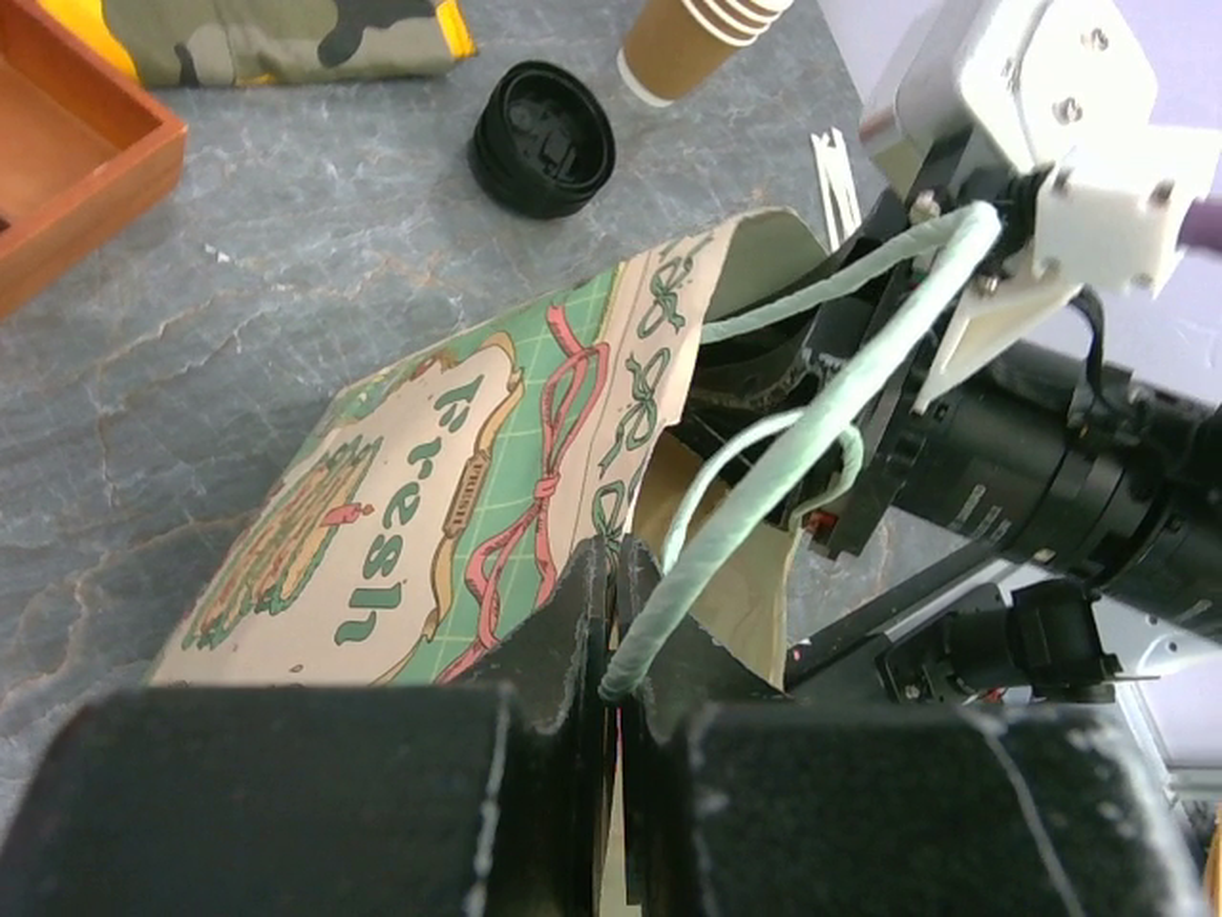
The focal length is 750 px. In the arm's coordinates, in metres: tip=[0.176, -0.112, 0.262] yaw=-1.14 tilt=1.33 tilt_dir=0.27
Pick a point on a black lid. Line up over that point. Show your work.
Black lid: at (541, 153)
Going straight down, the gripper lands at: (315, 681)
Error right in the picture ~ 0.081 m
Error up in the picture ~ 0.335 m
Picture right, in the arm's axes = (cos(yaw), sin(yaw)) = (cos(-1.14), sin(-1.14)) = (0.418, -0.909)
Picture up, in the arm's axes = (-sin(yaw), cos(yaw)) = (0.909, 0.418)
Move = error right * picture right + error up * picture up = 0.081 * (0.418, -0.909) + 0.335 * (0.909, 0.418) = (0.338, 0.066) m
Goal = tip + move = (0.176, -0.112) + (0.338, 0.066) = (0.514, -0.046) m
Length of the move = sqrt(0.338**2 + 0.066**2) = 0.344 m
Lined up to begin with (within 0.02 m)? 0.344 >= 0.02, so no
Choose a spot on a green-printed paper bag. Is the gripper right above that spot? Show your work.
Green-printed paper bag: at (422, 524)
Going straight down, the gripper lands at: (315, 681)
Error right in the picture ~ -0.018 m (measured parallel to the ground, though from here the point appears right of the landing spot)
Error up in the picture ~ 0.020 m
Picture right, in the arm's axes = (cos(yaw), sin(yaw)) = (cos(-1.14), sin(-1.14)) = (0.418, -0.909)
Picture up, in the arm's axes = (-sin(yaw), cos(yaw)) = (0.909, 0.418)
Move = error right * picture right + error up * picture up = -0.018 * (0.418, -0.909) + 0.020 * (0.909, 0.418) = (0.011, 0.025) m
Goal = tip + move = (0.176, -0.112) + (0.011, 0.025) = (0.187, -0.087) m
Length of the move = sqrt(0.011**2 + 0.025**2) = 0.027 m
Lined up (within 0.02 m)? 0.027 >= 0.02, so no
